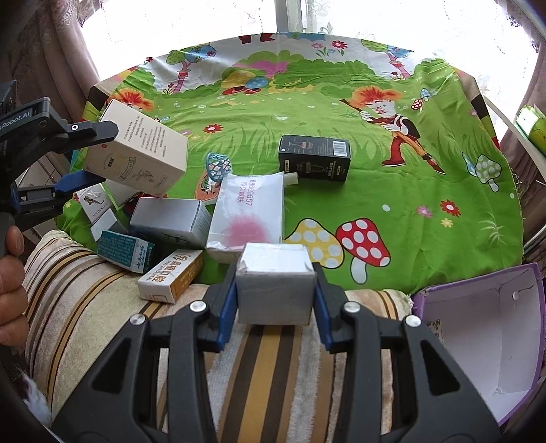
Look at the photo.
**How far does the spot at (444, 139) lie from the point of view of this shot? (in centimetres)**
The depth is 25.0 cm.

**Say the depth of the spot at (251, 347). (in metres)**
About 0.097 m from the camera.

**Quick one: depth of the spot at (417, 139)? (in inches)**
It's 11.7 in away.

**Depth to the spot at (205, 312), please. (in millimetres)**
72 mm from the camera.

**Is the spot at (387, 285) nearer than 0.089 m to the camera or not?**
no

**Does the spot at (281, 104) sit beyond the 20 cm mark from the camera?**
yes

